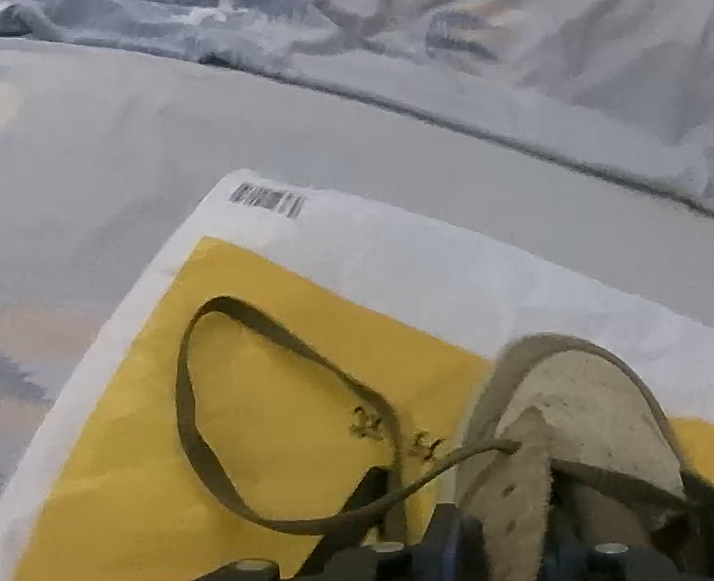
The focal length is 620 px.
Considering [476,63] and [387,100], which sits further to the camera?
[476,63]

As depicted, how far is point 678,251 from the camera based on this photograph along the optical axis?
446mm

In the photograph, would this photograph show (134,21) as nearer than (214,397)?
No

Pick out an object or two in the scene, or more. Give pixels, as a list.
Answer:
- beige suede shoe [586,420]
- olive lace [238,362]

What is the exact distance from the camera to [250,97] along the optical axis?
0.447 m

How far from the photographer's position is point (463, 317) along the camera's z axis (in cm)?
27.8

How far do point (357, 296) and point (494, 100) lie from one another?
0.382 meters

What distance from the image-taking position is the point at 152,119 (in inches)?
15.46

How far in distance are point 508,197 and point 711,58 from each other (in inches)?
19.03

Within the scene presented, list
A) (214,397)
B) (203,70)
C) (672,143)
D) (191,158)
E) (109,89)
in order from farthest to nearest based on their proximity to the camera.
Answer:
(672,143) > (203,70) > (109,89) > (191,158) > (214,397)

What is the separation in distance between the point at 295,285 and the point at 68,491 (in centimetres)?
12.7

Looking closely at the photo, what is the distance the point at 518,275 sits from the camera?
1.008 ft

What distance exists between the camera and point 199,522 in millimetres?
172

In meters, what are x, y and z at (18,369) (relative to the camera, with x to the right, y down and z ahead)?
(-0.135, 0.025, 0.217)

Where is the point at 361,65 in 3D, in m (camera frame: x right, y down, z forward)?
(-0.004, -0.209, 0.553)

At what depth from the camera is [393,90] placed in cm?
52.5

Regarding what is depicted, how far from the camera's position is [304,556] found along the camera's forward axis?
0.177 m

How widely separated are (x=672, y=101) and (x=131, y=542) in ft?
2.388
